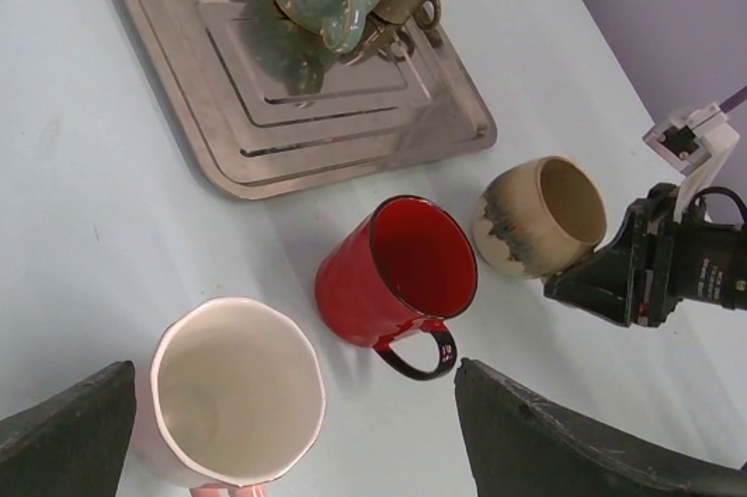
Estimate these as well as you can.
Operator: To get to the red mug near column 386, row 294, what vertical direction in the photo does the tray near column 280, row 115 need to move in?
Robot: down
Operator: Is the straight-line distance from the robot's fingertips to the green mug near column 330, row 2 more than 0.92 metres? True or false?
Robot: false
Operator: Does the tray near column 280, row 115 show up to the left of the hand in the frame? True or false?
Robot: true
Operator: In the frame, is the red mug near column 386, row 294 left or right of the gripper jaws?
Robot: right
